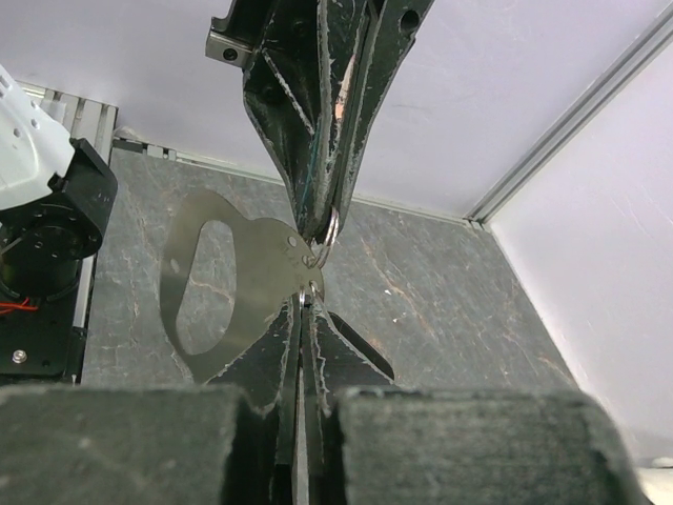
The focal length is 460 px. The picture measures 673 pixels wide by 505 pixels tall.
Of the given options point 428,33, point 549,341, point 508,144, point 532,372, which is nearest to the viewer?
point 428,33

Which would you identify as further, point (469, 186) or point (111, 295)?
point (469, 186)

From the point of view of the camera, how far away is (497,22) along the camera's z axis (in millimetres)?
660

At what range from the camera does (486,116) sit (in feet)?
2.585

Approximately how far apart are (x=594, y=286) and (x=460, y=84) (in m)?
0.393

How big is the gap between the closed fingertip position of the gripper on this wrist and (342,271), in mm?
483

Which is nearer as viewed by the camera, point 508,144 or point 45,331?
point 45,331

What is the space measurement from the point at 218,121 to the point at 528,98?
511 mm

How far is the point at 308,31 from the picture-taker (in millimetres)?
174

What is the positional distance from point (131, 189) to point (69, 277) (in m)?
0.178

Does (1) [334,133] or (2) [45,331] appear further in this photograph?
(2) [45,331]

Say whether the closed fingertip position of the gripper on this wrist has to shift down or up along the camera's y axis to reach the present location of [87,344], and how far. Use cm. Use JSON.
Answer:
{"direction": "down", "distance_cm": 6.7}

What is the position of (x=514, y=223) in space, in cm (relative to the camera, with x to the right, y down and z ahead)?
(34.7, -5.6, 91.3)

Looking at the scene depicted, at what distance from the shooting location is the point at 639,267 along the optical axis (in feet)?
2.334

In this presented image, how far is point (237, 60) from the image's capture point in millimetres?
191

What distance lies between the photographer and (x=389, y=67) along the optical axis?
15.9 cm

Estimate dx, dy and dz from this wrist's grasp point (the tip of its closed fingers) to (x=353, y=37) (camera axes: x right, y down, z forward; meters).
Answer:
(0.017, -0.088, 0.001)

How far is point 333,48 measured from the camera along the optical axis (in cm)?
14.8

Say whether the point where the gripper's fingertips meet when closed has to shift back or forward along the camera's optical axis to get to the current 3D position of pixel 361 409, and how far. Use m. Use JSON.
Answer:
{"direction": "back", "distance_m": 0.116}

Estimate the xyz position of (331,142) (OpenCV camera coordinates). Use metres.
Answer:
(-0.002, -0.037, 0.152)

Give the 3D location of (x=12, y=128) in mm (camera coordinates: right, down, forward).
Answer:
(-214, -81, 284)

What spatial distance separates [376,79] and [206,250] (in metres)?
0.422

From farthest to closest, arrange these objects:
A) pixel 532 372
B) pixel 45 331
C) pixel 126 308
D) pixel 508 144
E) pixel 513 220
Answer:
1. pixel 513 220
2. pixel 508 144
3. pixel 532 372
4. pixel 126 308
5. pixel 45 331

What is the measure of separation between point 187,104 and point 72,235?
0.374m

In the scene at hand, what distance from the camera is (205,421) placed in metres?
0.031

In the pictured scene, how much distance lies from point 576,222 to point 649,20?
0.317 m

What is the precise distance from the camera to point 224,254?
0.549 m
